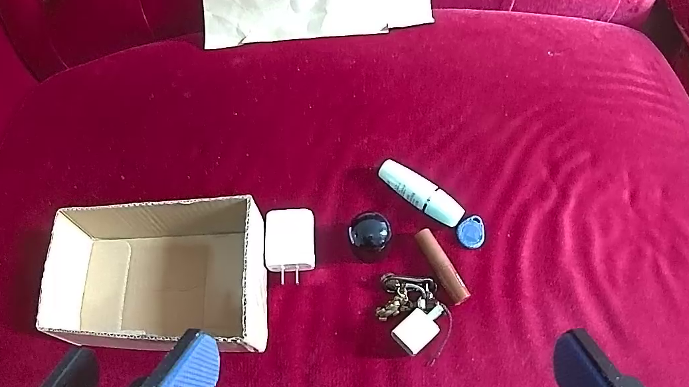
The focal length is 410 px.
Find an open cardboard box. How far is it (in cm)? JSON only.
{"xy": [154, 273], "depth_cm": 34.7}
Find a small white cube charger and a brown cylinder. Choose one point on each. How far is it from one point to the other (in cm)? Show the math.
Small white cube charger: at (290, 239), depth ≈ 35.3 cm
Brown cylinder: at (441, 266), depth ≈ 35.9 cm
Offset across the image ≈ 13.6 cm
Depth offset = 35.9 - 35.3 = 0.6 cm
Total distance = √(offset across the image² + depth offset²) = √(13.6² + 0.6²) = 13.6 cm
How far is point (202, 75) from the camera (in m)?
0.460
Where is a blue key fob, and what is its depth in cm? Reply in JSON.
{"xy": [471, 232], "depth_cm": 38.3}
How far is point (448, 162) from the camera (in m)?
0.416
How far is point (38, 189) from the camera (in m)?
0.382
